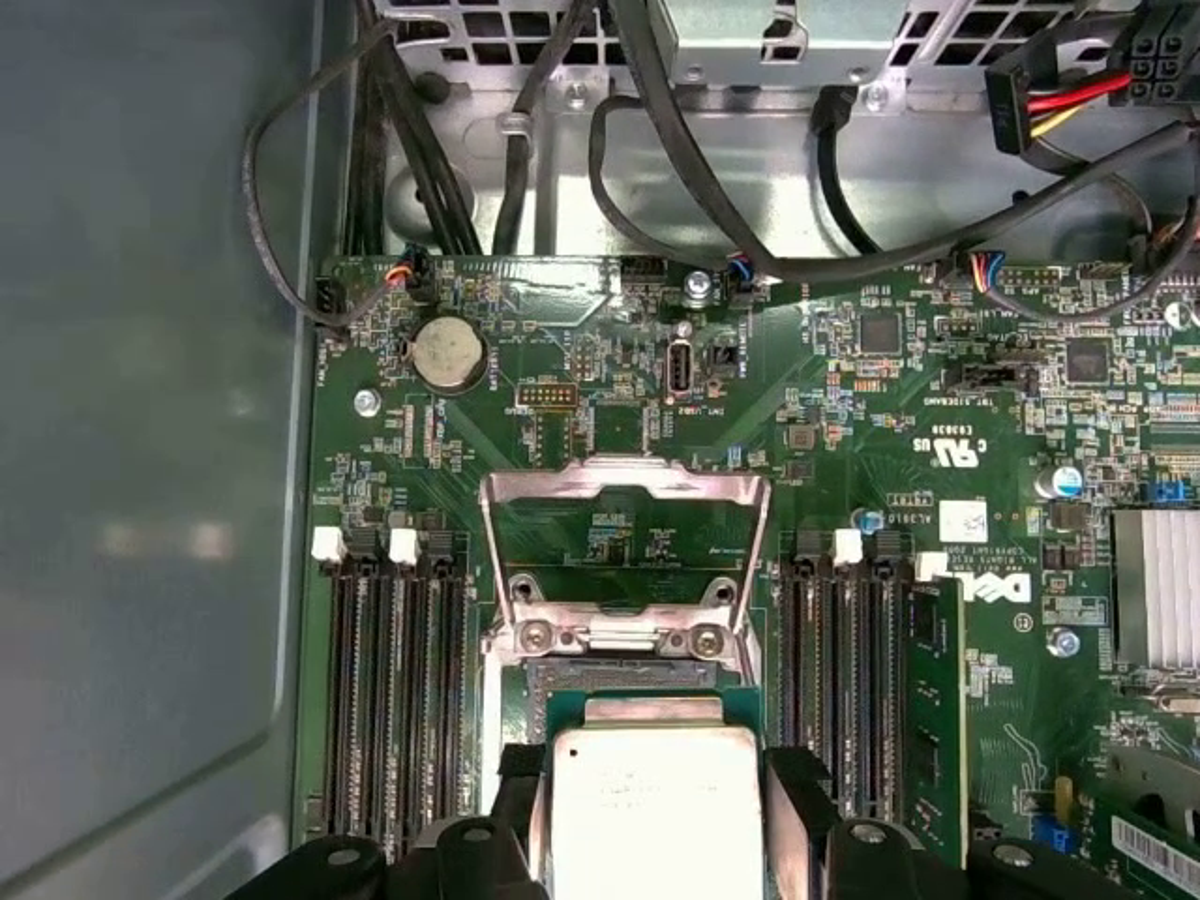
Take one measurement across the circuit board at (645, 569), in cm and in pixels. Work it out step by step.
True span ≈ 21.7 cm
Edge pixels: (314, 559), (1113, 584)
Apparent span = √((1113 − 314)² + (584 − 559)²) = 799 px
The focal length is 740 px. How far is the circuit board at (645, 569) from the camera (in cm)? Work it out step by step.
Depth = focal length × true span ÷ apparent span = 740 × 21.7 ÷ 799 = 20.1 cm
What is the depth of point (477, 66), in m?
0.23
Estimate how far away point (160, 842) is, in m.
0.15
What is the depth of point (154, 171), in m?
0.14
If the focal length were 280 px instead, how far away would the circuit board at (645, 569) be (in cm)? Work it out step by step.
Depth = focal length × true span ÷ apparent span = 280 × 21.7 ÷ 799 = 7.6 cm
